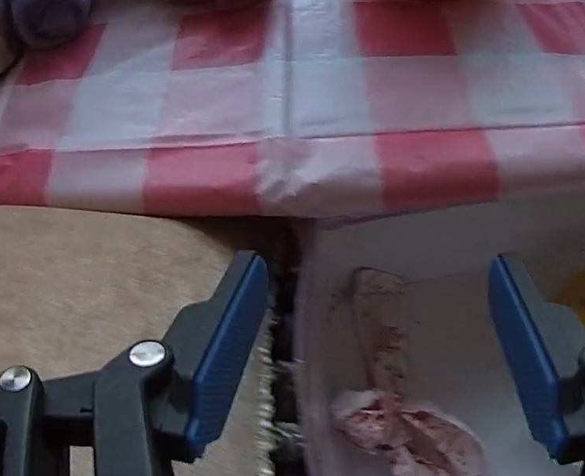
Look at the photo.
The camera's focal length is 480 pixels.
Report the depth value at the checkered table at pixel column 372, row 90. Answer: approximately 239 millimetres
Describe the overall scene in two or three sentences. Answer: A gripper with two blue-padded fingers reaches in from the bottom of the view. Beyond it is a red and white checkered cloth, with a tan, carpet-like surface on the left below it. On the right is a whitish bin or tray holding a crumpled pinkish item.
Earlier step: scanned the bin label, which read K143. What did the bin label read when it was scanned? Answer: The bin label read K143.
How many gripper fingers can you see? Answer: Two gripper fingers are visible.
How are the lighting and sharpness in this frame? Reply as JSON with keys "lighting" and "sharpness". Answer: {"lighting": "dim", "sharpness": "somewhat soft"}
